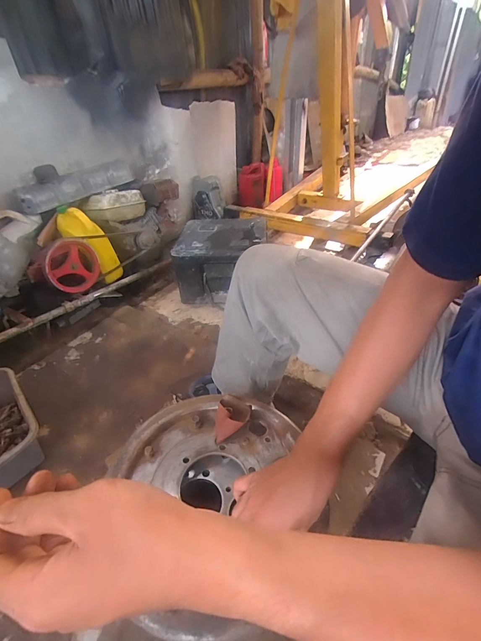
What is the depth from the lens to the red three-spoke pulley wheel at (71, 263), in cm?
106.4
